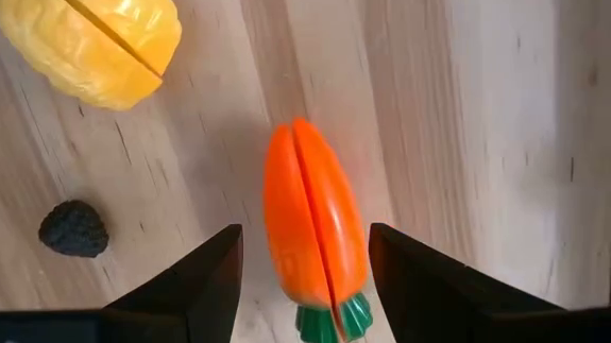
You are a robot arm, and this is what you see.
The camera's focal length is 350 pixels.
**Question:** How do I reposition the tool tip sideways and up or down so it's aimed at the lemon?
A: left by 0.062 meters / up by 0.058 meters
B: left by 0.062 meters / down by 0.058 meters
C: right by 0.062 meters / up by 0.058 meters
D: right by 0.062 meters / down by 0.058 meters
**Answer:** A

**Question:** How far am I from the carrot, measured at the fingertips?
**Answer:** 0.013 meters

**Question:** How far ahead, along the approach direction, is the lemon from the gripper fingers?
**Answer:** 0.007 meters

